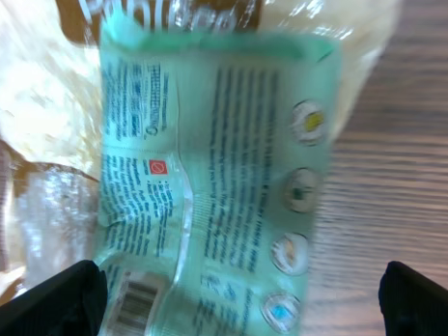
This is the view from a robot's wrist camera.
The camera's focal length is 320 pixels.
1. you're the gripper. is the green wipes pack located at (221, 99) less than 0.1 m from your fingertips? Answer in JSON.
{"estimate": true}
